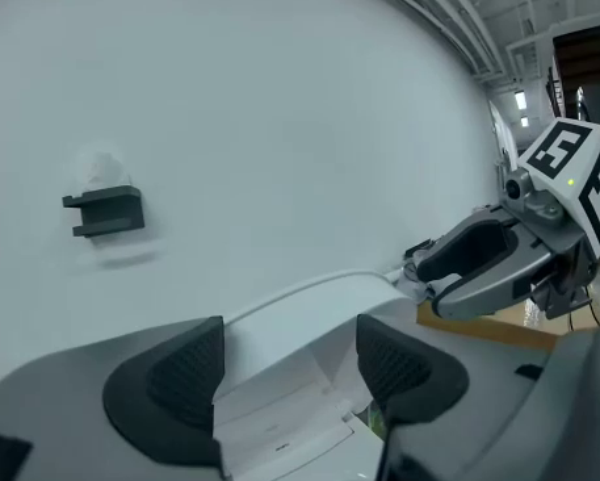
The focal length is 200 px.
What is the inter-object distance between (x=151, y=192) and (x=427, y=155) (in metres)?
1.297

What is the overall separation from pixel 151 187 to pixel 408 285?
84.1cm

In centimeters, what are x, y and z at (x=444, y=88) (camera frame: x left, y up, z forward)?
(-117.0, 117.4, 111.5)

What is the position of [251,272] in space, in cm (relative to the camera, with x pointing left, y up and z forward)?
(14.2, -9.6, 57.0)

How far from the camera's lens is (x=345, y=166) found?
2.267ft

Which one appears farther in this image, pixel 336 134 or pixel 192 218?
pixel 336 134

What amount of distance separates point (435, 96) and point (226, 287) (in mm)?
1682

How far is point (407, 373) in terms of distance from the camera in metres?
0.055

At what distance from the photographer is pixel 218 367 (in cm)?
7.9

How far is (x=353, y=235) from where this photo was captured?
742mm

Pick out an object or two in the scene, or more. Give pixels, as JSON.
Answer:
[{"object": "lid", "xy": [294, 337]}]

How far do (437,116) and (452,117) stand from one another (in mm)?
315

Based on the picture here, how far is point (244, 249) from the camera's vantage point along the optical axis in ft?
1.813

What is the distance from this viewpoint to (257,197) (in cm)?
55.3

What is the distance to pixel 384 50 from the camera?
2.496 feet

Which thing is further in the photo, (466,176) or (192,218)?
(466,176)

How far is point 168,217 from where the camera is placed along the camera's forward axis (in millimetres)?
447

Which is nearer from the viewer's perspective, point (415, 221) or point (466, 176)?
point (415, 221)
